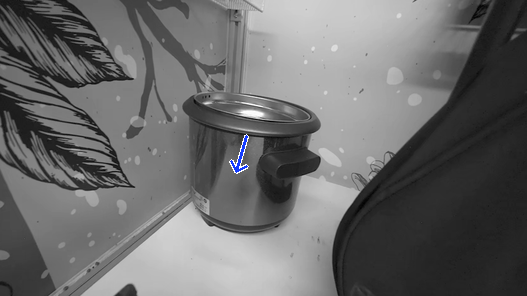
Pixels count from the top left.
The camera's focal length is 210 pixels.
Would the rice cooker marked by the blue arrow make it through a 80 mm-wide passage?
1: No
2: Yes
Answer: 1
